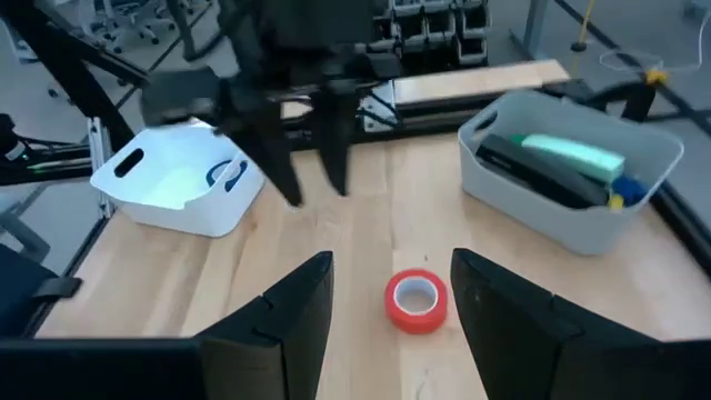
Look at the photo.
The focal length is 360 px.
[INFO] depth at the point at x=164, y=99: 0.185 m
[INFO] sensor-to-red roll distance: 0.370 m
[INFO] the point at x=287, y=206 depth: 0.501 m
